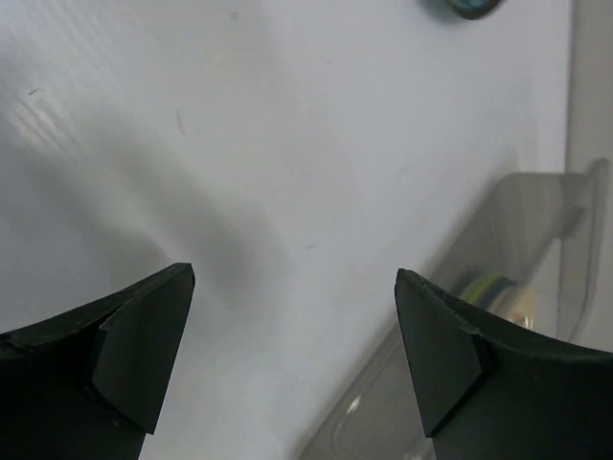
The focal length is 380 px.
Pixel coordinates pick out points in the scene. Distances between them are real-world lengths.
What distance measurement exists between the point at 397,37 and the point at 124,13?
18.0cm

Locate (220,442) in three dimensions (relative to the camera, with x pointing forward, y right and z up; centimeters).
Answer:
(25.2, -5.8, -14.1)

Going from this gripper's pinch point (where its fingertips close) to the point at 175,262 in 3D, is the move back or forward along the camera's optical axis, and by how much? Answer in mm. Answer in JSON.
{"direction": "forward", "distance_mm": 47}

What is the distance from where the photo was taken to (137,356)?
4.10 inches

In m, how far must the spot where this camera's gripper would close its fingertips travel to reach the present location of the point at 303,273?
0.112

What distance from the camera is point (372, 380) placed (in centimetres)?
36.1

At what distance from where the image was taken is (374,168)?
0.907 ft

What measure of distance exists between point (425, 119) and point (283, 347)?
0.693 feet

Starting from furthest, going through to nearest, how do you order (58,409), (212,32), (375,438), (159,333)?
1. (375,438)
2. (212,32)
3. (159,333)
4. (58,409)

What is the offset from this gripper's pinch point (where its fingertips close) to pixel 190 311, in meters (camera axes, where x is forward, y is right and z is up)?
(0.061, -0.059, -0.027)

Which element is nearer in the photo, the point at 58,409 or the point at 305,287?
the point at 58,409

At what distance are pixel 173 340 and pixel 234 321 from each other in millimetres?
101

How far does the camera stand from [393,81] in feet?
0.876

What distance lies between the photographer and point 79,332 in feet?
0.266

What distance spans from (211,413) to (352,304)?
0.436ft

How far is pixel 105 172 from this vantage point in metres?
0.164

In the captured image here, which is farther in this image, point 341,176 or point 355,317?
point 355,317

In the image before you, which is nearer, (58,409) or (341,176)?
(58,409)

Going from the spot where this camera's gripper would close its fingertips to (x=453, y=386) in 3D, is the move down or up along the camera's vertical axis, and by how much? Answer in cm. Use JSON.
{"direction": "down", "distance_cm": 2.0}

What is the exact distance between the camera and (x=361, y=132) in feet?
0.848

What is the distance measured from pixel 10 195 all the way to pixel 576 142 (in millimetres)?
645

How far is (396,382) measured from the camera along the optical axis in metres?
0.395

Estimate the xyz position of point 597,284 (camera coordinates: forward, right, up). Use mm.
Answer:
(680, 531, -92)

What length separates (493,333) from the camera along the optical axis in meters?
0.082

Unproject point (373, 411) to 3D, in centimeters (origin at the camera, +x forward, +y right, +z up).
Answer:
(37.9, 6.7, -18.0)

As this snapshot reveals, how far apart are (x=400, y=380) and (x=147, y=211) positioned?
328 millimetres

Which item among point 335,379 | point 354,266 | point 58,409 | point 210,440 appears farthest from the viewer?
point 335,379
